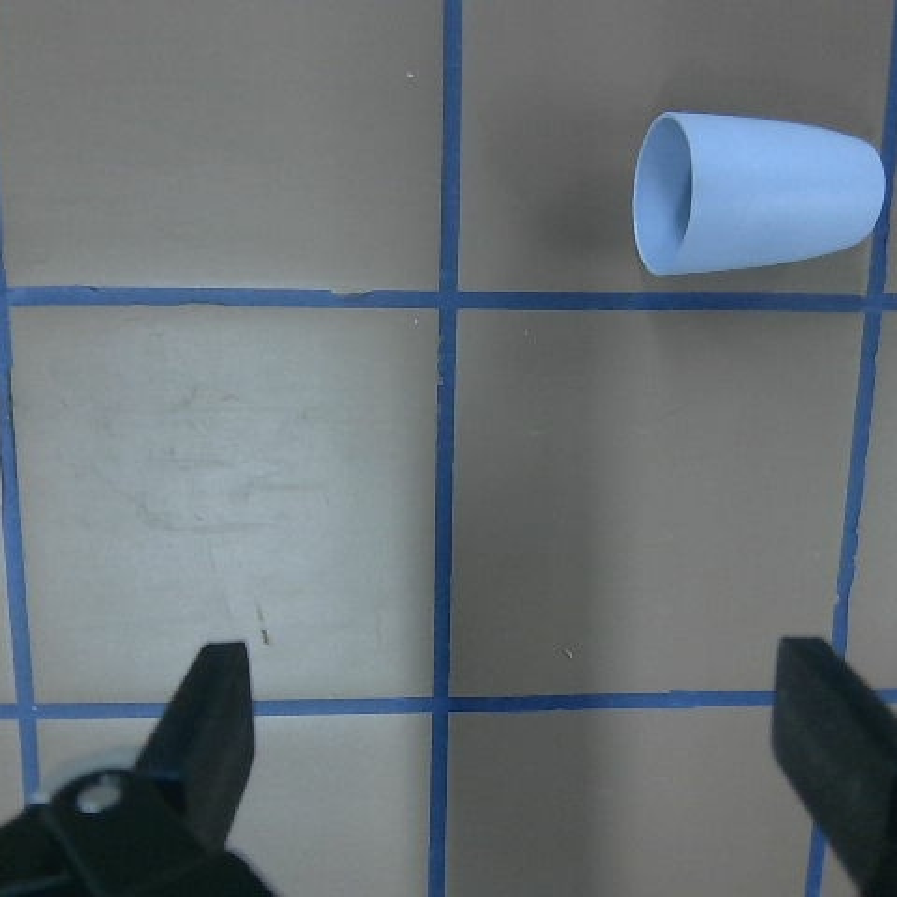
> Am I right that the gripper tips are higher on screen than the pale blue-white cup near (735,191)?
no
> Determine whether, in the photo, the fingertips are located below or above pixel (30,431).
below
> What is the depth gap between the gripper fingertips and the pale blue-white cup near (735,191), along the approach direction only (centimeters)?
27.2 centimeters
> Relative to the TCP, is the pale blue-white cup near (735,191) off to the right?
yes
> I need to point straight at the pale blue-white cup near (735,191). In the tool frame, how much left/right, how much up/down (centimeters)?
11.4 centimeters right and 10.3 centimeters up
